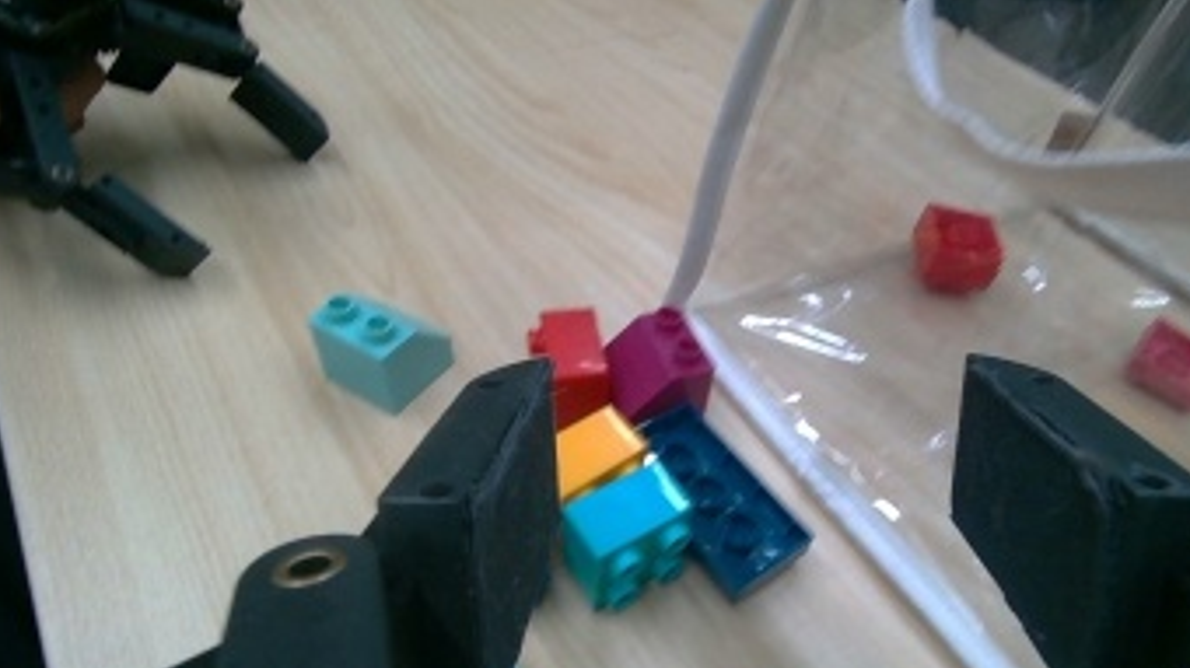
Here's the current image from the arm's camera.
(1) Set the gripper width for the turquoise building brick at (383,351): how wide is it?
a. 7.7 centimetres
b. 4.4 centimetres
Solution: b. 4.4 centimetres
(2) Checking: how far is the turquoise building brick at (383,351) from my camera right now?
a. 24.1 centimetres
b. 14.8 centimetres
Solution: a. 24.1 centimetres
